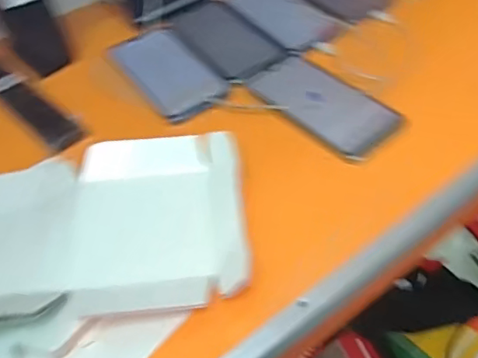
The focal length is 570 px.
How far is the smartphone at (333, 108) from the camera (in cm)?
58.9
